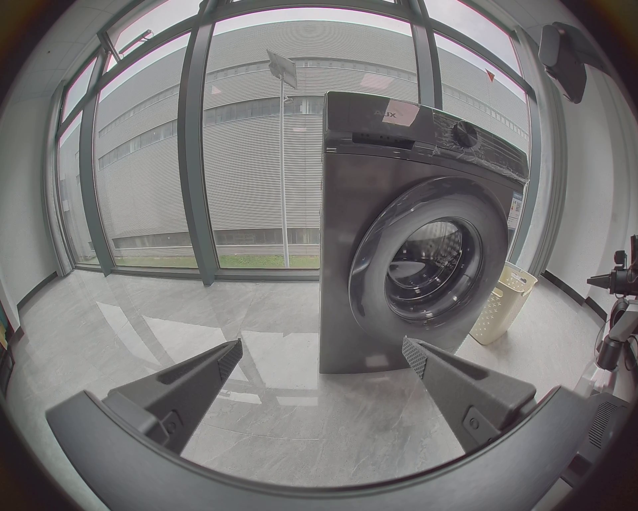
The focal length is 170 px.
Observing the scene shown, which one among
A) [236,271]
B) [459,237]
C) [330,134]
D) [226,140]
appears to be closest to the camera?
[330,134]

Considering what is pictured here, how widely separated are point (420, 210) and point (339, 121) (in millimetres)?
239

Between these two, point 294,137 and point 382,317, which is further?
point 294,137

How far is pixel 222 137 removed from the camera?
2.842 ft

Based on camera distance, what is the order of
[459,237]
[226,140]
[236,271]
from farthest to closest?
[236,271], [226,140], [459,237]

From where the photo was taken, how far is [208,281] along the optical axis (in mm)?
1108

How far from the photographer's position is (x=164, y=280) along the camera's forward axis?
1131 millimetres

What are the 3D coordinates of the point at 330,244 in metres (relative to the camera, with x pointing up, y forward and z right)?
(0.021, 0.362, 0.024)

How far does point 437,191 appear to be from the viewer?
311 millimetres

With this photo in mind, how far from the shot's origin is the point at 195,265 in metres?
1.218

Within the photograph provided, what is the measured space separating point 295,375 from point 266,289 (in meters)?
0.634

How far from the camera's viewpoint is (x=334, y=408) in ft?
1.527

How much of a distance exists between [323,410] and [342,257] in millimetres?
528

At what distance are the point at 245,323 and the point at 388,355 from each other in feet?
2.271

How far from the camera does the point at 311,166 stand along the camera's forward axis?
3.198ft

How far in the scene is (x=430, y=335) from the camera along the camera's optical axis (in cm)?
49.5

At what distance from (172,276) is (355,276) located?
1.539m

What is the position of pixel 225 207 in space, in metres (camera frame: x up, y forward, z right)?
(0.319, 1.055, -0.623)

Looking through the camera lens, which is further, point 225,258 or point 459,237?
point 225,258

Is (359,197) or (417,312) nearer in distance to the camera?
(359,197)

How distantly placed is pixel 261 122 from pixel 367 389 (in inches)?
56.23

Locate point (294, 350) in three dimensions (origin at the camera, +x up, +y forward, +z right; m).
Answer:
(-0.420, 0.694, -0.105)

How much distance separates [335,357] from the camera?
0.526 metres
